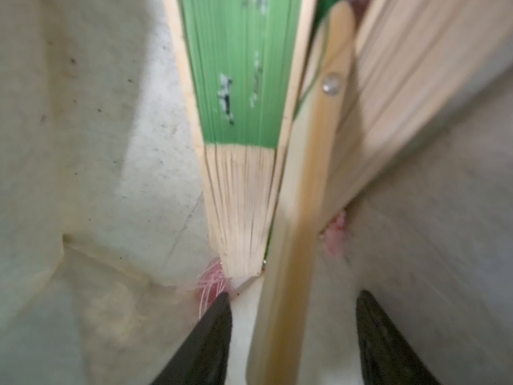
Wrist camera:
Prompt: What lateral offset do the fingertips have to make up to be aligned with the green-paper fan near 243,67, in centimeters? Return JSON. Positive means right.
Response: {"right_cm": -1.1}

